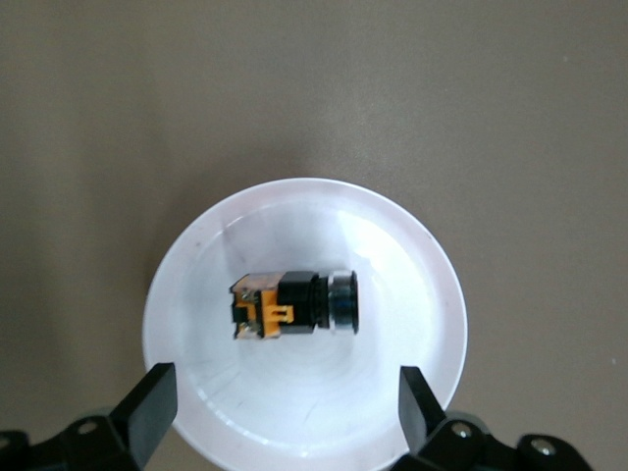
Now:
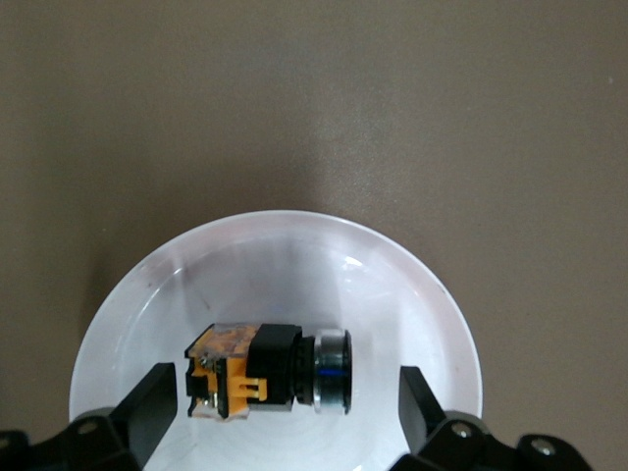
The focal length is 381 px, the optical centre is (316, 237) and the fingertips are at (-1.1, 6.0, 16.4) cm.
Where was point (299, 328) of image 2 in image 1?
[316, 273]
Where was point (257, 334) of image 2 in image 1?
[283, 277]
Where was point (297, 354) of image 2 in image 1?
[315, 288]
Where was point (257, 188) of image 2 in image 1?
[278, 164]
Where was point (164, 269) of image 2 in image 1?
[208, 231]
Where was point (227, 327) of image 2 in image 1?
[259, 275]
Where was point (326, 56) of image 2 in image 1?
[327, 55]
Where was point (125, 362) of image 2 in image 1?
[182, 304]
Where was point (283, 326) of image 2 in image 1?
[303, 272]
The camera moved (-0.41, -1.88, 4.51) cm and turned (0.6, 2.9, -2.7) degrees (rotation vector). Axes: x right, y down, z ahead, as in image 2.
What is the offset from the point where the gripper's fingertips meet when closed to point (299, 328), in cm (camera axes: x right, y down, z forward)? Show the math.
Match in image 1: (316, 273)
Lens distortion: small
Without the rotation = (316, 273) rotated by (-0.6, -2.9, 2.7) degrees = (295, 277)
Shift in y = 277 − 328 = -51 px
Pixels from centre = 277 − 237 = 40 px
Depth = (focal length × move down − pixels from centre × move ahead) ÷ shift = (381 × (-1.88) − 40 × 4.51) ÷ (-51) = (-716.28 − 180.4) ÷ (-51) = -896.68 ÷ (-51) = 17.6 cm
Right of the camera = (x − centre x) × depth ÷ focal length = (299 − 316) × 17.6 ÷ 381 = -0.8 cm
Down from the camera = (y − centre y) × depth ÷ focal length = (328 − 237) × 17.6 ÷ 381 = 4.2 cm
From the fingertips = (right, down, depth) − fingertips = (-0.8, 4.2, 17.6) − (-1.1, 6.0, 16.4) = (0.3, -1.8, 1.2) cm
Would closing now pinch that exact spot? maybe
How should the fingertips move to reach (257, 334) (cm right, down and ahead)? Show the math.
Match in image 1: (283, 277)
Lens distortion: small
Without the rotation = (283, 277) rotated by (-0.6, -2.9, 2.7) degrees = (261, 279)
Shift in y = 279 − 334 = -55 px
Pixels from centre = 279 − 237 = 42 px
Depth = (focal length × move down − pixels from centre × move ahead) ÷ shift = (381 × (-1.88) − 42 × 4.51) ÷ (-55) = (-716.28 − 189.42) ÷ (-55) = -905.7 ÷ (-55) = 16.5 cm
Right of the camera = (x − centre x) × depth ÷ focal length = (257 − 316) × 16.5 ÷ 381 = -2.6 cm
Down from the camera = (y − centre y) × depth ÷ focal length = (334 − 237) × 16.5 ÷ 381 = 4.2 cm
From the fingertips = (right, down, depth) − fingertips = (-2.6, 4.2, 16.5) − (-1.1, 6.0, 16.4) = (-1.5, -1.8, 0.1) cm
Would closing now pinch that exact spot? maybe
